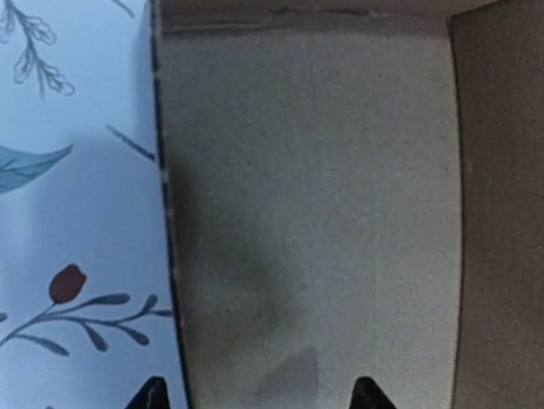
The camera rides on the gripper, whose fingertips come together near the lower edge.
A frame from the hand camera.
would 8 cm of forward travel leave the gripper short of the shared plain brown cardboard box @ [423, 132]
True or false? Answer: False.
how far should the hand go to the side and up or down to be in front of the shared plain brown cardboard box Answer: I'd say 4.8 cm to the right and 4.3 cm up.
